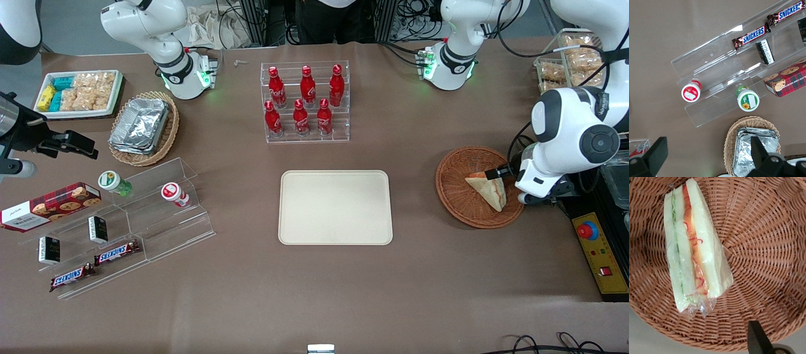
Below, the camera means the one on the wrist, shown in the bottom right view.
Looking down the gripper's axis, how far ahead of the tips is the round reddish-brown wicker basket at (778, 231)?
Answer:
around 12.8 centimetres
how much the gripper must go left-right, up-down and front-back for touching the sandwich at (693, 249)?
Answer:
left: 0.8 centimetres, then up: 4.8 centimetres, then forward: 6.3 centimetres
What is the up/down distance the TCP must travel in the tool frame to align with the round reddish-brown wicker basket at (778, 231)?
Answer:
up: 6.4 centimetres
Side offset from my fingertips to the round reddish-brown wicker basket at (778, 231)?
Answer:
right: 9.8 centimetres
